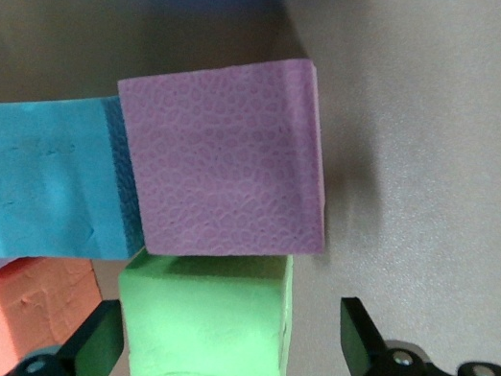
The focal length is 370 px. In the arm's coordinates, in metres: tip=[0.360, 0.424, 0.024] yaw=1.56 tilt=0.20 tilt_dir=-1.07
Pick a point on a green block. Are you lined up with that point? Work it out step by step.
Green block: pixel (206, 327)
Where the gripper would land: (232, 304)
Offset right in the image ≈ -0.001 m
Offset up in the image ≈ 0.012 m (measured parallel to the ground, though from here the point appears below the landing spot)
Image right, in the arm's axes = (cos(yaw), sin(yaw)) = (cos(1.56), sin(1.56)) = (0.011, 1.000)
Image up, in the arm's axes = (-sin(yaw), cos(yaw)) = (-1.000, 0.011)
Move = offset right · image right + offset up · image up = -0.001 · (0.011, 1.000) + 0.012 · (-1.000, 0.011) = (-0.012, -0.001) m
Target = tip + move = (0.360, 0.424) + (-0.012, -0.001) = (0.348, 0.423) m
Length of the move = √((-0.012)² + (-0.001)²) = 0.012 m
Lined up (within 0.02 m)? 0.012 < 0.02, so yes
